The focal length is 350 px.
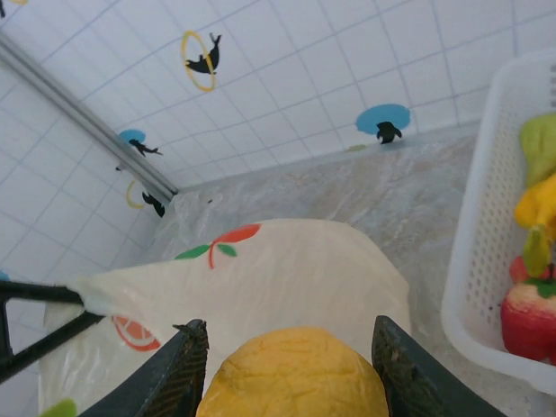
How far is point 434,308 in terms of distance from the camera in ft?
1.249

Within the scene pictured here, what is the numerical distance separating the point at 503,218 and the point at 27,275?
75.7 cm

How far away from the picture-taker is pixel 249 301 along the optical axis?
22.6 centimetres

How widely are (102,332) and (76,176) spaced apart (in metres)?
0.609

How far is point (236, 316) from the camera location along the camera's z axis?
0.722ft

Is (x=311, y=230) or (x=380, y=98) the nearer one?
(x=311, y=230)

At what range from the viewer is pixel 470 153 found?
1.570 feet

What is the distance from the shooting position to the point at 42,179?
0.686 m

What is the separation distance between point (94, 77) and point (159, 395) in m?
0.745

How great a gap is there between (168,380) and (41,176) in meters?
0.765

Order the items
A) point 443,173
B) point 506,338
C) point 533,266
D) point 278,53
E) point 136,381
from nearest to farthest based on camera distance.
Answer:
point 136,381, point 533,266, point 506,338, point 443,173, point 278,53

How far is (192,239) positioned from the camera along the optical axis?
0.712m

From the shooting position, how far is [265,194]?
0.673m

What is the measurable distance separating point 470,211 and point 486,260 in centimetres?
4.7

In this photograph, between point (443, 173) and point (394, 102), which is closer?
point (443, 173)

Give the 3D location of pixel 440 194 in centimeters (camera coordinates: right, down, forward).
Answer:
(21.7, -1.9, 46.5)

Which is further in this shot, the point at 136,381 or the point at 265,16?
the point at 265,16

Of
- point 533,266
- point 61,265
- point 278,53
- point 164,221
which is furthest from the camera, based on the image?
point 164,221

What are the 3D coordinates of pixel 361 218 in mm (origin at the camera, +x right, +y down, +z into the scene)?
(121, 14, 513)

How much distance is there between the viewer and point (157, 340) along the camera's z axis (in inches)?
9.19

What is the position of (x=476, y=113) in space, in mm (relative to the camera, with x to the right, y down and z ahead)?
(297, -141, 519)

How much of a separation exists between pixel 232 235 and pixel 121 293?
0.083 meters

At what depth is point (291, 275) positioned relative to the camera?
244 mm
